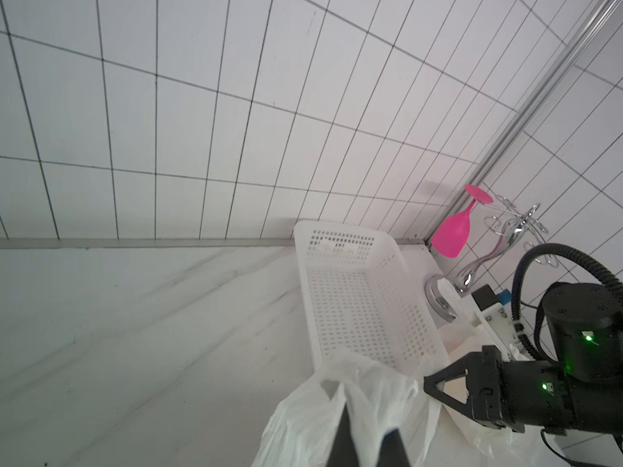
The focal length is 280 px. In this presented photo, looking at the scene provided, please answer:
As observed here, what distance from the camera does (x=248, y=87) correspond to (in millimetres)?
480

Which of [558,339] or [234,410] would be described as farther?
[234,410]

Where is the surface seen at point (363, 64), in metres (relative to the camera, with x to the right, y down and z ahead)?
(0.097, -0.287, 0.496)

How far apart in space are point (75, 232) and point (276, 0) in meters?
0.49

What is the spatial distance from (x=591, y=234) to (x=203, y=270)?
0.82 metres

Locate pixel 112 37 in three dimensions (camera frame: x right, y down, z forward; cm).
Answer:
(-24.6, -23.2, 39.9)

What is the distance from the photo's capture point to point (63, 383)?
410mm

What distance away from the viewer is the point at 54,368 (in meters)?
0.42

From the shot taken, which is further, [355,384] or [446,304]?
[446,304]

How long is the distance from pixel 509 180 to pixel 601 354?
2.113ft

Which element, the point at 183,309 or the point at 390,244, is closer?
the point at 183,309

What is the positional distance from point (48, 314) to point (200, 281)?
19.0 cm

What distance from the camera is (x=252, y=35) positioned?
16.95 inches

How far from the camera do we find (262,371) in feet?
1.59

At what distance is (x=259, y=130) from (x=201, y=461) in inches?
18.72

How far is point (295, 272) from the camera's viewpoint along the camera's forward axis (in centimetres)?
64.6

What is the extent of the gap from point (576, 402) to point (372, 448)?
28.1cm

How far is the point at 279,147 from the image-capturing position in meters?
0.57

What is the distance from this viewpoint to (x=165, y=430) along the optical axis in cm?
40.3

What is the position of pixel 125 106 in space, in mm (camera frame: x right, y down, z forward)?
(-264, -174, 458)

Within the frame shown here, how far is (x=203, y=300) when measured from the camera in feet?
1.76

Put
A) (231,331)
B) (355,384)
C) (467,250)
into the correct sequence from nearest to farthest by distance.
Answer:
(355,384) < (231,331) < (467,250)

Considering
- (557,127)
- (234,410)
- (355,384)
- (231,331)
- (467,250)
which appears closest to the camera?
(355,384)
